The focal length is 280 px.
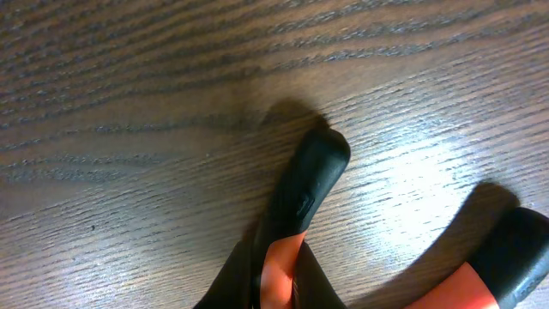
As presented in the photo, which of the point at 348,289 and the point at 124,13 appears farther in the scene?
the point at 348,289

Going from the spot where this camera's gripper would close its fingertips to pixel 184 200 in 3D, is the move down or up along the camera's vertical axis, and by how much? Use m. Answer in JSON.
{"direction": "up", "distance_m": 0.020}

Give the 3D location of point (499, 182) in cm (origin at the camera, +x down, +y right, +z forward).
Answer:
(0.9, 7.1, 8.6)

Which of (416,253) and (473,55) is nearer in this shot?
(473,55)

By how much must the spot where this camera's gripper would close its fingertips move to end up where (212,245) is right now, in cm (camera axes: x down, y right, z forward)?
(-0.3, -2.1, 0.2)

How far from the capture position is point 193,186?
8.9cm

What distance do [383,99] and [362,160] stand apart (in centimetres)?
1.9

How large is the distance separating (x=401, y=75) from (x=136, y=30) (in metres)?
0.07

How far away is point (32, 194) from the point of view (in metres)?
0.09

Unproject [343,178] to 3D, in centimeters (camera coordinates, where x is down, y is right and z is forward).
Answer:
(0.8, 2.2, 8.7)

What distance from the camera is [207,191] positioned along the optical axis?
89 millimetres

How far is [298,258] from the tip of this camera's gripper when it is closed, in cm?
1.8

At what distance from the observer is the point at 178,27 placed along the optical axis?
7.2 cm

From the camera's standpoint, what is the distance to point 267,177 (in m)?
0.09

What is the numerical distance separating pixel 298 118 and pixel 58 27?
0.07 meters

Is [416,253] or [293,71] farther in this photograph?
[416,253]

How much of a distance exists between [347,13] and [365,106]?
0.081 ft

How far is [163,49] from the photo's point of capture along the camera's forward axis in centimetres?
7.4

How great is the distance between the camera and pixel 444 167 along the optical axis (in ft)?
0.28

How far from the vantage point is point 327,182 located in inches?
3.02

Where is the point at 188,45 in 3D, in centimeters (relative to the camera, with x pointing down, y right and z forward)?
(-2.9, -2.2, 7.3)

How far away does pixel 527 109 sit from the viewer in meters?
0.08

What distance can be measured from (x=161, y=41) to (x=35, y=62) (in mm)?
36

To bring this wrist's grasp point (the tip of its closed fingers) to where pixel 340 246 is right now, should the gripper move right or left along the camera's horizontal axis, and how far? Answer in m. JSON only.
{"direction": "right", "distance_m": 0.024}

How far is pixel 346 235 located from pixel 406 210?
0.02 metres
